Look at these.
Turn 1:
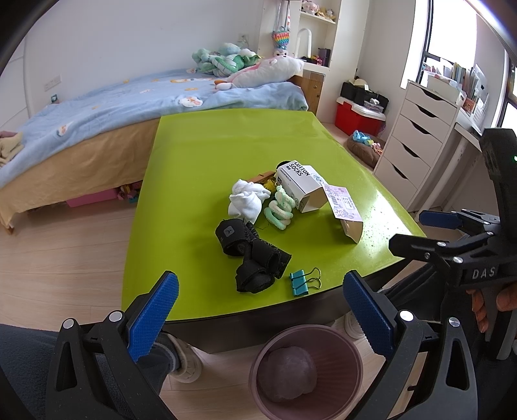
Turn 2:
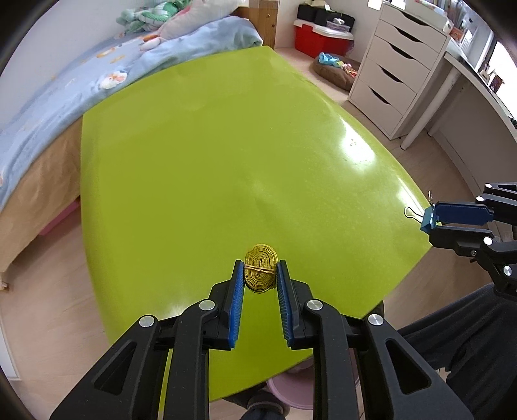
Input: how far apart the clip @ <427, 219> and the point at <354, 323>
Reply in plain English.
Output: I'd say 103 millimeters.
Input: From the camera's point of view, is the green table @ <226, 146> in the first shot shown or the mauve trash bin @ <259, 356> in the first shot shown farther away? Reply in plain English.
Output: The green table is further.
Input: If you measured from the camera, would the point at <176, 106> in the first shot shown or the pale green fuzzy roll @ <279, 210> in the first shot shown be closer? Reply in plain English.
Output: It's the pale green fuzzy roll @ <279, 210> in the first shot shown.
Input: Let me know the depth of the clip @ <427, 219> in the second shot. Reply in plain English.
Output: I'd estimate 109 millimeters.
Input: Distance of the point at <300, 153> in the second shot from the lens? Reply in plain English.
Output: 237 millimeters, roughly.
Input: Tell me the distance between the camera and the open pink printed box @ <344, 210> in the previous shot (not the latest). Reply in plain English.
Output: I'd say 217 millimeters.
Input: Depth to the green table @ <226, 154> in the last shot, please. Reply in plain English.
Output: Estimated at 229 millimeters.
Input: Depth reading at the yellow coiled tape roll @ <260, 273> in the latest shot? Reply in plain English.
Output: Around 115 millimeters.
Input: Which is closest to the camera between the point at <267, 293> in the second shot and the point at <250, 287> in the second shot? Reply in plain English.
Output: The point at <250, 287> in the second shot, by the look of it.
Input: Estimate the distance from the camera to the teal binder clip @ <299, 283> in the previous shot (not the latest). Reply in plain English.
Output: Estimated at 192 millimeters.
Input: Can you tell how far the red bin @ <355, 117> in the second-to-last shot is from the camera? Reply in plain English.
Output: I'd estimate 1409 millimeters.
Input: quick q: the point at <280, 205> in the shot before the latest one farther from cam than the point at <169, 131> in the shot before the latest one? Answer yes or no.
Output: No.
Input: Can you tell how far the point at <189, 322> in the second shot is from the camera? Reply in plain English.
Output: About 65 millimeters.
